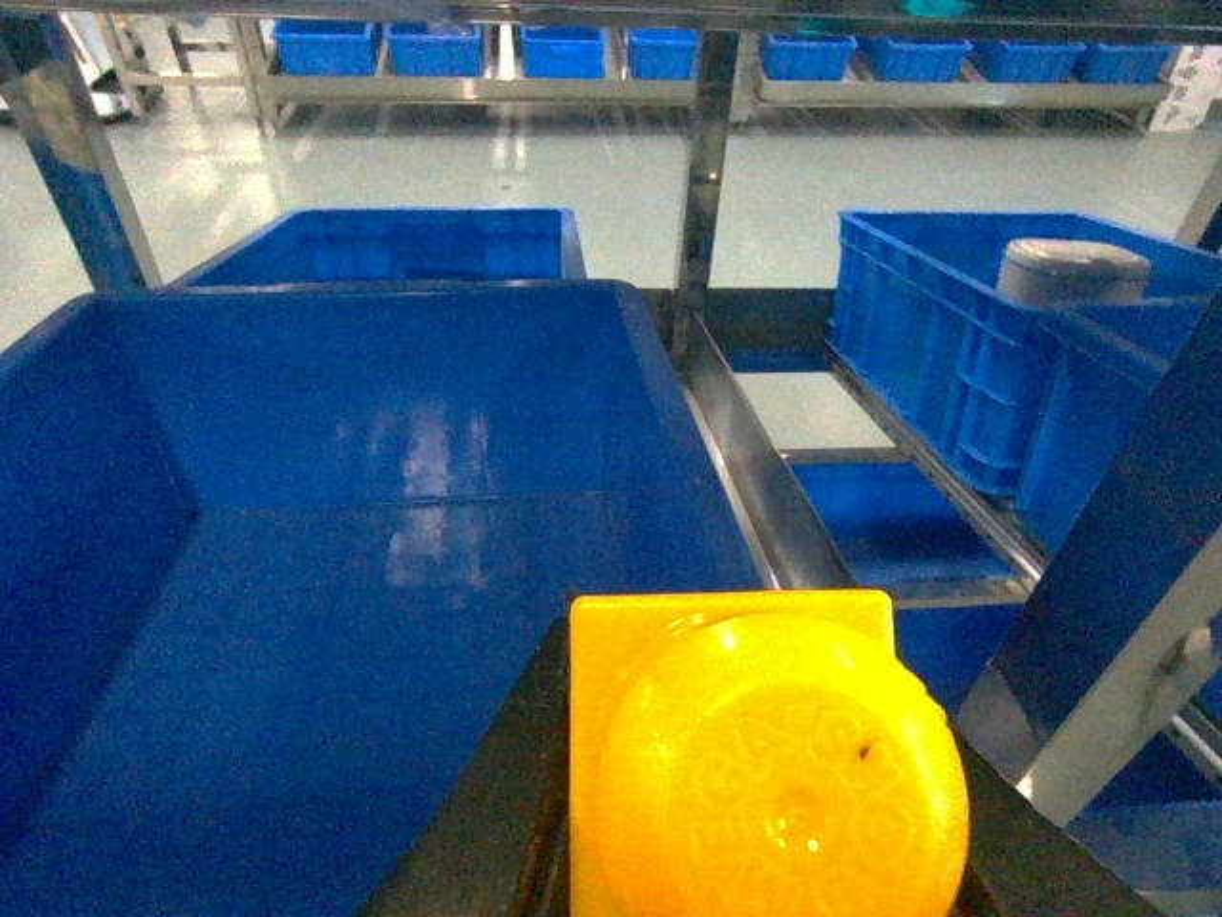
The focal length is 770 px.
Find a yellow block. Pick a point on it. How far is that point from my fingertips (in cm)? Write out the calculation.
Where the fingertips would meet: pixel (692, 651), depth ≈ 10.0 cm
Yellow block: pixel (764, 767), depth ≈ 6.1 cm
Ahead = object depth - fingertip depth = 6.1 - 10.0 = -3.9 cm
Right of the fingertips ≈ 0.2 cm
Down from the fingertips ≈ 0.0 cm
Straight-line distance = √(ahead² + right² + down²) = √((-3.9)² + 0.2² + 0.0²) = 3.9 cm
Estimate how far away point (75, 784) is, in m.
0.390
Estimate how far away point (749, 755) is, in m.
0.061
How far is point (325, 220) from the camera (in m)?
0.909
